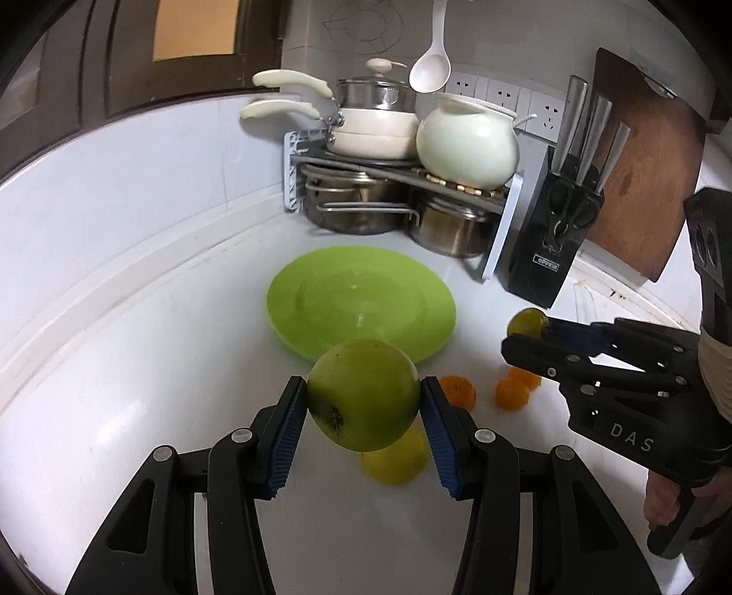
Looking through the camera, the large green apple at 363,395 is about 9.7 cm away.
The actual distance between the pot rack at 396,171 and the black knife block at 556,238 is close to 25.2 cm.
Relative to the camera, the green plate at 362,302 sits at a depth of 33.8 cm.
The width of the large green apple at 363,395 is 4.4 cm.
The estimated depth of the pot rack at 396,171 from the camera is 38.2 cm.
